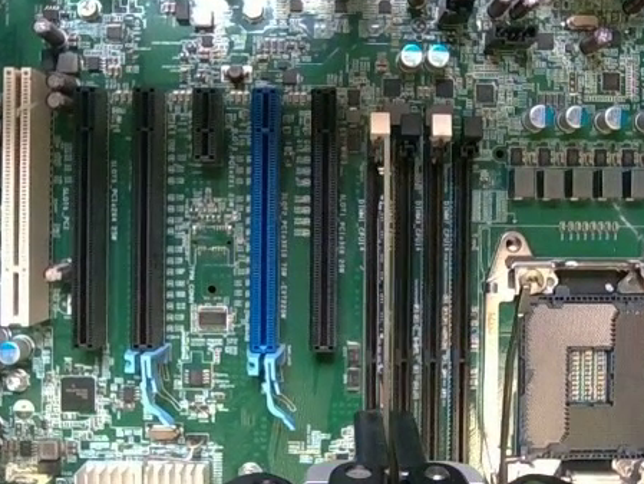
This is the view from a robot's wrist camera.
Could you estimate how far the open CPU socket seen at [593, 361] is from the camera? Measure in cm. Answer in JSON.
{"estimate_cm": 20.2}
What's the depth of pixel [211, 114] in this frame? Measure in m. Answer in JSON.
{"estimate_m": 0.195}
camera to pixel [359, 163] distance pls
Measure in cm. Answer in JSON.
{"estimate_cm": 20.1}
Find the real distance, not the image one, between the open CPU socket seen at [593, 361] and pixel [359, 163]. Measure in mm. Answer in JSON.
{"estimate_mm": 111}
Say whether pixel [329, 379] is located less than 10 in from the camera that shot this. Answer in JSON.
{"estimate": true}
